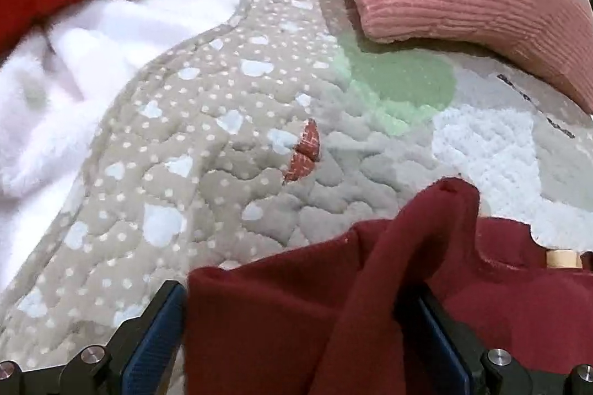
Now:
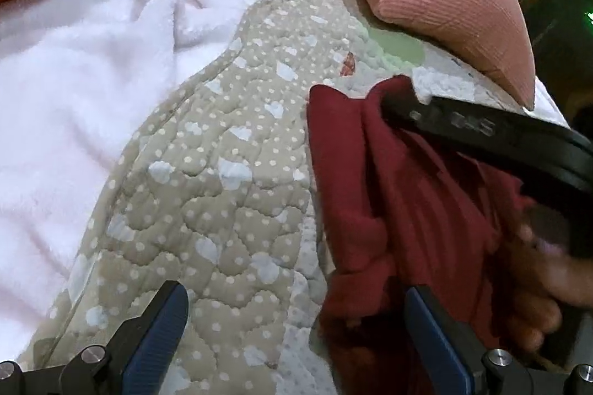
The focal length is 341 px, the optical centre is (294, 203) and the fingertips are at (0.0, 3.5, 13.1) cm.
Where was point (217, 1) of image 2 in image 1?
[86, 85]
